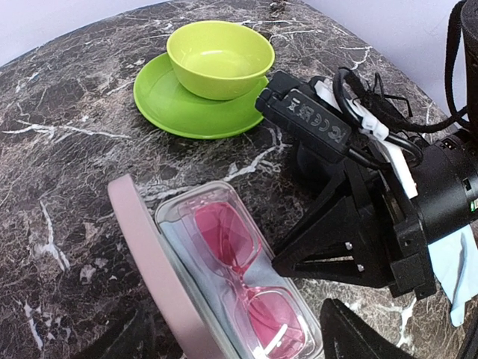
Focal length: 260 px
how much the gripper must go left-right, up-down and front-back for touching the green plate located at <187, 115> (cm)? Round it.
left 5 cm, up 4 cm, forward 19 cm
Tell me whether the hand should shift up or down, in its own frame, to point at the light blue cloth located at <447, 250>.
down
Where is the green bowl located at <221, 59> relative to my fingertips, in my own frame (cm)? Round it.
left 2 cm, up 10 cm, forward 26 cm
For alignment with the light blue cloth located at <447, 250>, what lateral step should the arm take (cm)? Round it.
right 26 cm
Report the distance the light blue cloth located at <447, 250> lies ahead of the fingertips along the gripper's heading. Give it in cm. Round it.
approx. 11 cm
